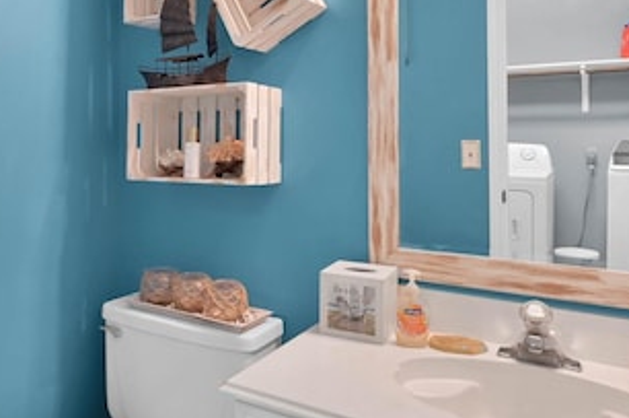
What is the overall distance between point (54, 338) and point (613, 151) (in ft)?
4.98

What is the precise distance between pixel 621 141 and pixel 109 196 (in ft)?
4.64

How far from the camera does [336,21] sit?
5.17ft

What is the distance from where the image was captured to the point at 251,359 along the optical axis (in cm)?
154

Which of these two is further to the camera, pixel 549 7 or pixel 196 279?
pixel 196 279

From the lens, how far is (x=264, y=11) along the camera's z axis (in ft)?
5.23

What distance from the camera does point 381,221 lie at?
5.11 feet

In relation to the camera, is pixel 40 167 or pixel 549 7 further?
pixel 40 167

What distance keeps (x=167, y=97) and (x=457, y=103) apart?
822 mm

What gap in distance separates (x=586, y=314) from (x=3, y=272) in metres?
1.41

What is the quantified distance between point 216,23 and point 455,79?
0.70 meters

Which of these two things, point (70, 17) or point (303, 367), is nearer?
point (303, 367)

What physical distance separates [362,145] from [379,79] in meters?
0.17

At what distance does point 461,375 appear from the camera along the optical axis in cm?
137

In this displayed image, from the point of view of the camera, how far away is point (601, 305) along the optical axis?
1392 millimetres

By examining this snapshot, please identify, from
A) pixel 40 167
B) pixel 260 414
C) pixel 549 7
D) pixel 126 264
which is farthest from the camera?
pixel 126 264

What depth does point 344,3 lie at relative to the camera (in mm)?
1561

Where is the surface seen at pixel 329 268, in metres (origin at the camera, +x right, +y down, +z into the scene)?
(0.03, 0.14, 1.49)

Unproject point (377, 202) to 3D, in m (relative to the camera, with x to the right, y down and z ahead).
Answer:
(0.14, -0.02, 1.56)

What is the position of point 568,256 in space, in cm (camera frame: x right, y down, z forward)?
(52, 9, 141)

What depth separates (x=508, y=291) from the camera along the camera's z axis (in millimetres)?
1457

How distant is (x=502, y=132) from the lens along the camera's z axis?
1436 mm

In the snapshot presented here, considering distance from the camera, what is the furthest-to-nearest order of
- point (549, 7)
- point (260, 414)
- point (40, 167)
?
point (40, 167), point (549, 7), point (260, 414)
